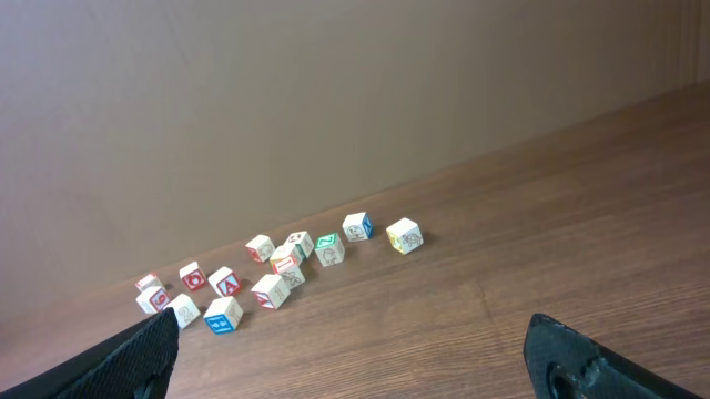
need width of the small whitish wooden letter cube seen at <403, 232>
About 3.9cm.

